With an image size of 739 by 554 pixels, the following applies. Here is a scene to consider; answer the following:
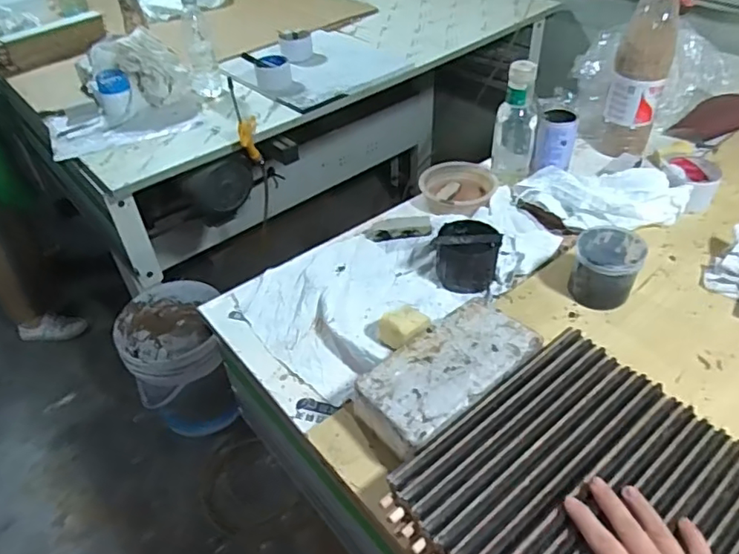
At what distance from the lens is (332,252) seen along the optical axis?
34.68 inches

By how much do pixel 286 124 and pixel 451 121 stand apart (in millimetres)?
1061

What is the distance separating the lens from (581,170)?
3.371 ft

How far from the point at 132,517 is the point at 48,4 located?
5.329 feet

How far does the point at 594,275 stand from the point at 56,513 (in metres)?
1.538

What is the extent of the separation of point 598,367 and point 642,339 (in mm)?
137

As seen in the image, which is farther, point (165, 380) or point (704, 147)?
point (165, 380)

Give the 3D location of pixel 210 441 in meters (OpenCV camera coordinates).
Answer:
(-0.482, 0.499, 1.672)

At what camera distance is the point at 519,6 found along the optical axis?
5.276 feet

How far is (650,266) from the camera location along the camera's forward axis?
2.633 ft

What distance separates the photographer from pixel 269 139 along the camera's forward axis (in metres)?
1.238

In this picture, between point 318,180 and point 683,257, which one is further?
point 318,180

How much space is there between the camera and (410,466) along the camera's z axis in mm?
527

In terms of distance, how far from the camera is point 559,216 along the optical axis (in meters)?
0.879

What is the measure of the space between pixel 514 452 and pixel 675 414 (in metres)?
0.168

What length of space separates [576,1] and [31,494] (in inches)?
81.86

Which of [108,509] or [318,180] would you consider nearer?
[108,509]

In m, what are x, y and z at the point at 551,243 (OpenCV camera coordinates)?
(0.279, -0.051, 0.867)

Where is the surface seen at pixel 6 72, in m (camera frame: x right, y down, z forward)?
(-0.973, -0.547, 1.495)

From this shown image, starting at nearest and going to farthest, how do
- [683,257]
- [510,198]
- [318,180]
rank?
[683,257]
[510,198]
[318,180]

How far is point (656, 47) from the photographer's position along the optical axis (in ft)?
3.022

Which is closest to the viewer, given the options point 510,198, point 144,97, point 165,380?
point 510,198

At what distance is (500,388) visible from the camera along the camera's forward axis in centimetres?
58.6
